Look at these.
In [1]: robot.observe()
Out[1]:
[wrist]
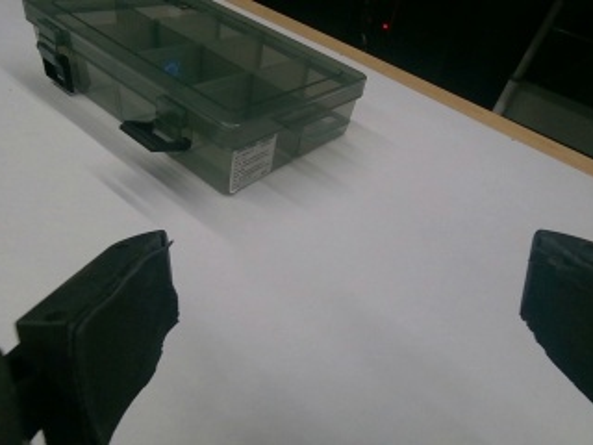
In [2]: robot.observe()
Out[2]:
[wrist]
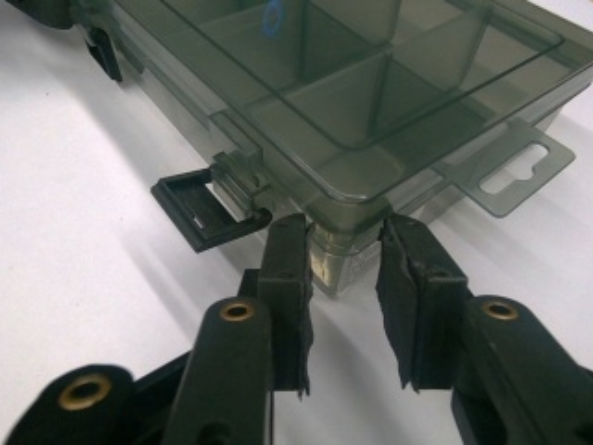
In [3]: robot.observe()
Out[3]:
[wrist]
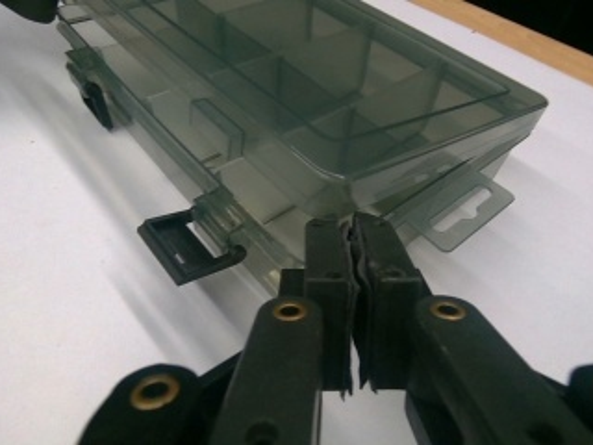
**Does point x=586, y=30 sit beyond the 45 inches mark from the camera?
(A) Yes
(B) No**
A

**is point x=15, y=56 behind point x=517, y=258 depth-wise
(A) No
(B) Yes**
B

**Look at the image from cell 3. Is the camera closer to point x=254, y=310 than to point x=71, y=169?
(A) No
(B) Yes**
B

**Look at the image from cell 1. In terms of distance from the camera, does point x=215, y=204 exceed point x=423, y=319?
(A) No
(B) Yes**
B

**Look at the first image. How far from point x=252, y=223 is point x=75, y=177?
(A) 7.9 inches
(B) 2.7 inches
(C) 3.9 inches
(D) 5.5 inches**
C

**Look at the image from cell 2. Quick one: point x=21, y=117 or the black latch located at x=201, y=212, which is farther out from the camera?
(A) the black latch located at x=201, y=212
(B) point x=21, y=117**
B

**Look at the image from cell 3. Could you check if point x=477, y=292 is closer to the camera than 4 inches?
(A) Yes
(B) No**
B

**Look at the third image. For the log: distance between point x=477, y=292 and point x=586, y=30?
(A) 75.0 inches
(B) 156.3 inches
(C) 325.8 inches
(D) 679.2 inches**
A

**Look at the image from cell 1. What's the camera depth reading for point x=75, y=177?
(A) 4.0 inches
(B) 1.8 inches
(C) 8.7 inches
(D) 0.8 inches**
C

